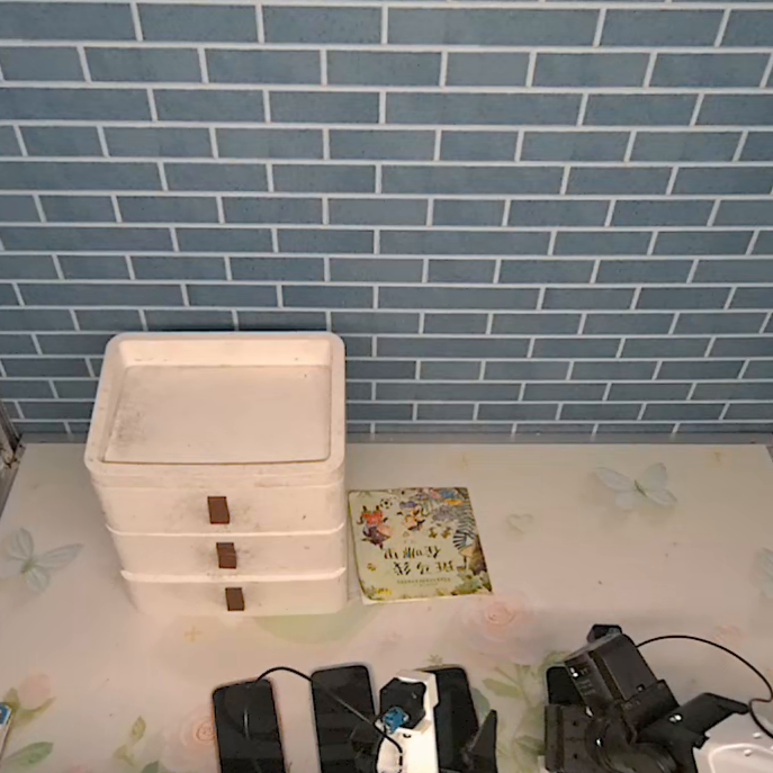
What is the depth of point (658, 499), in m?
1.175
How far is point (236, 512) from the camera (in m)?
0.897
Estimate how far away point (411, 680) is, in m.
0.659
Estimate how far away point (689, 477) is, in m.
1.204
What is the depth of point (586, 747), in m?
0.814
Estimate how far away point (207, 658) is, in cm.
100.4
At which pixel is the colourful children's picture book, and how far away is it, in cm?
(415, 542), 111.2 cm
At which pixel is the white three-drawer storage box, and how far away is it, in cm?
(216, 463), 86.4 cm
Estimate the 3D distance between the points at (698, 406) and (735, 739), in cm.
72.8
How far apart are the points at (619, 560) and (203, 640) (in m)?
0.554
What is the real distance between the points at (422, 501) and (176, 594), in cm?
36.5
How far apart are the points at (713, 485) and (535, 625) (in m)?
0.383
